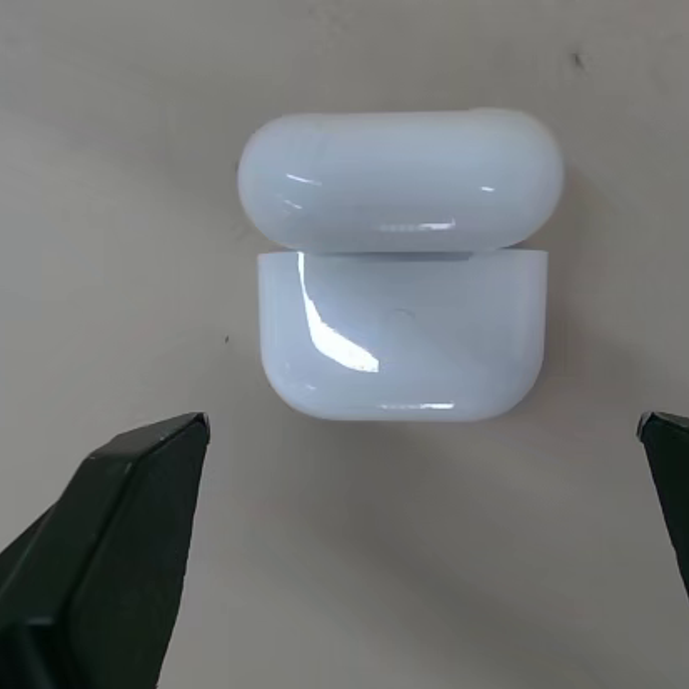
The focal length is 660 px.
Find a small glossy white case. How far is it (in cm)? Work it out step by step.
Location: (397, 312)
Endpoints: (401, 114), (401, 419)
Span in the image = 419 - 114 = 305 px
Actual span ≈ 4.8 cm
Distance from the camera = focal length · actual span / span in the image = 660 · 4.8 / 305 = 10.4 cm
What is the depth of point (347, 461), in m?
0.123
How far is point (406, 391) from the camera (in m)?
0.110
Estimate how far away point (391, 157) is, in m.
0.093
